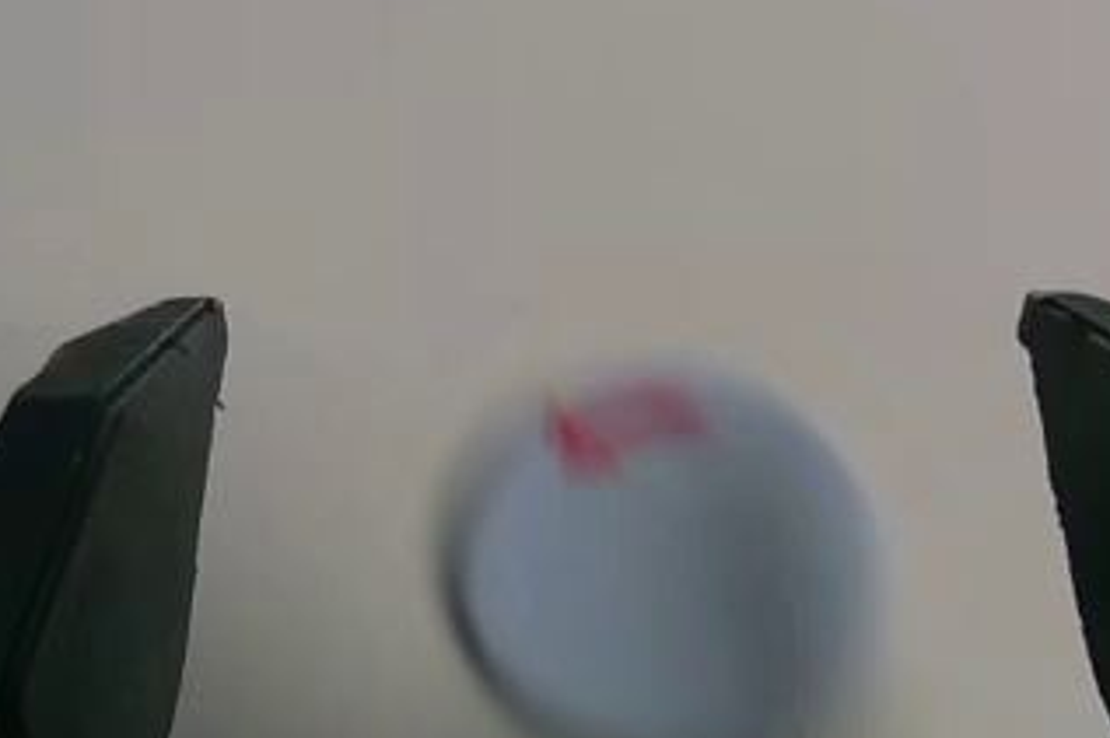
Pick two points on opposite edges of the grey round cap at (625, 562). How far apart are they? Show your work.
True size ≈ 5.2 cm
Edges: (439, 513), (862, 625)
Size in the image = √((862 - 439)² + (625 - 513)²) = 438 px
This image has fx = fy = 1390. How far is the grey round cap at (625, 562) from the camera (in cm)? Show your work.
Depth = focal length · true size / size in the image = 1390 · 5.2 / 438 = 16.5 cm
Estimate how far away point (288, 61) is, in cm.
22.2
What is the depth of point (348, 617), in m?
0.164
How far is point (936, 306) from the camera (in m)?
0.187
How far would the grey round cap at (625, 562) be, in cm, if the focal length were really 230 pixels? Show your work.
Depth = focal length · true size / size in the image = 230 · 5.2 / 438 = 2.7 cm
